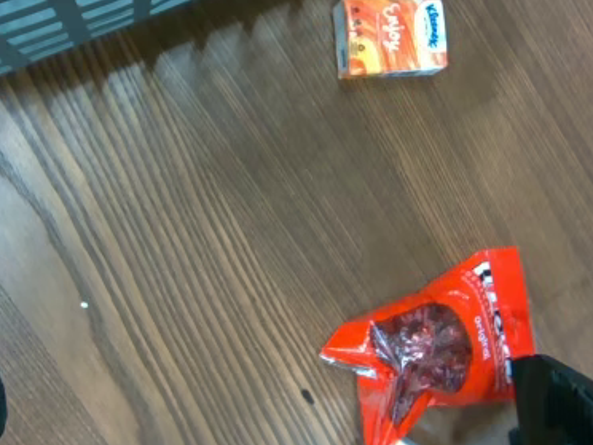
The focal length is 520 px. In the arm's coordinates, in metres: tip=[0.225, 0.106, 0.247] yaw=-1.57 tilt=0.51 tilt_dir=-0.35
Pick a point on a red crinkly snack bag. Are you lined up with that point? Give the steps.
Red crinkly snack bag: at (429, 351)
Spot straight below the gripper: (188, 258)
Offset right in the image ≈ 0.155 m
Offset up in the image ≈ -0.058 m
Image right, in the arm's axes = (cos(yaw), sin(yaw)) = (cos(-1.57), sin(-1.57)) = (0.001, -1.000)
Image up, in the arm's axes = (-sin(yaw), cos(yaw)) = (1.000, 0.001)
Move = offset right × image right + offset up × image up = 0.155 × (0.001, -1.000) + (-0.058) × (1.000, 0.001) = (-0.058, -0.155) m
Goal = tip + move = (0.225, 0.106) + (-0.058, -0.155) = (0.167, -0.049) m
Length of the move = √((-0.058)² + (-0.155)²) = 0.165 m
Lined up (within 0.02 m)? 0.165 ≥ 0.02, so no
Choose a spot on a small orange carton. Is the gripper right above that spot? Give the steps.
Small orange carton: at (391, 26)
Spot straight below the gripper: (188, 258)
Offset right in the image ≈ 0.134 m
Offset up in the image ≈ 0.159 m
Image right, in the arm's axes = (cos(yaw), sin(yaw)) = (cos(-1.57), sin(-1.57)) = (0.001, -1.000)
Image up, in the arm's axes = (-sin(yaw), cos(yaw)) = (1.000, 0.001)
Move = offset right × image right + offset up × image up = 0.134 × (0.001, -1.000) + 0.159 × (1.000, 0.001) = (0.159, -0.134) m
Goal = tip + move = (0.225, 0.106) + (0.159, -0.134) = (0.384, -0.028) m
Length of the move = √(0.159² + (-0.134)²) = 0.208 m
Lined up (within 0.02 m)? 0.208 ≥ 0.02, so no
